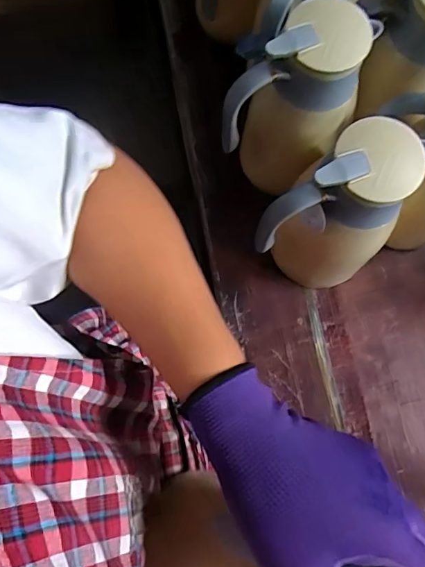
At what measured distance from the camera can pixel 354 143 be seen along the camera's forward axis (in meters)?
0.438

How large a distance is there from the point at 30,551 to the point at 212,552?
0.173 m

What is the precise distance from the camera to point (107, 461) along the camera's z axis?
24.6 cm

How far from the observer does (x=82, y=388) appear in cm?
26.8

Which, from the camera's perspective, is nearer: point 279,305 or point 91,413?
point 91,413

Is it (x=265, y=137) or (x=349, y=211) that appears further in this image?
(x=265, y=137)

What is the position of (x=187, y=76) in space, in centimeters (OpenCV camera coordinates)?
(-4.4, -36.6, 82.9)

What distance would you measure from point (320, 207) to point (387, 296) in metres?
0.256

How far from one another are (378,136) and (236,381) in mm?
308

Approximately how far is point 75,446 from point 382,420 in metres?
0.520

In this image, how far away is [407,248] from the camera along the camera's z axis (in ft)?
2.152

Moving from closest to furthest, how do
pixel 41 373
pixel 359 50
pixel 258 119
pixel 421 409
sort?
pixel 41 373
pixel 359 50
pixel 258 119
pixel 421 409

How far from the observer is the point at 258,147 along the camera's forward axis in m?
0.591

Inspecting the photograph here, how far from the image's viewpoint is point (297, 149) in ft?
1.903

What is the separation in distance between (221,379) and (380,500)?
9.6 centimetres

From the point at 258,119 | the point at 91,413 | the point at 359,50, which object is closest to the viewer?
the point at 91,413

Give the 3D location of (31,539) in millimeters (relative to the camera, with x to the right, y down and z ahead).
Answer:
(-72, 102, 178)

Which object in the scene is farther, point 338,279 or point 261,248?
point 338,279

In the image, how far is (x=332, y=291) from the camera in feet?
2.161

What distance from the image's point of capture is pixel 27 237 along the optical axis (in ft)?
0.786

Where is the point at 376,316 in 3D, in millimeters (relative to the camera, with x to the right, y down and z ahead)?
(236, 47, 657)

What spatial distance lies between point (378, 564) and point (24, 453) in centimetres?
17.2

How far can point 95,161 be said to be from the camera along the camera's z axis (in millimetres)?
272
